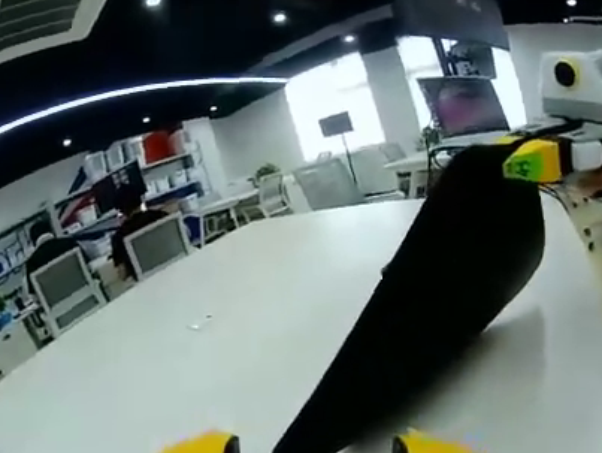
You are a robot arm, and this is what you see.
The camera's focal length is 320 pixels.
Operator: If I'm looking through this camera, how far away is the spot at [177, 395], in inches? Number only.
Robot: 12.6
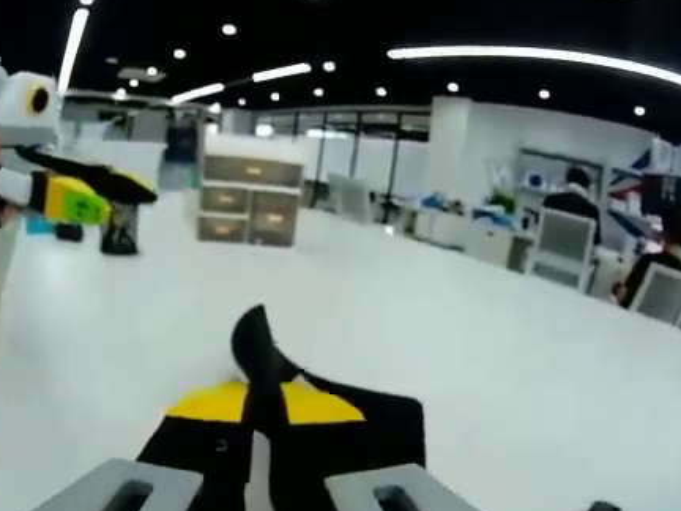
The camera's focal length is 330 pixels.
Operator: If I'm looking through this camera, how far away is the spot at [379, 243], in inches? Number only.
Robot: 42.3
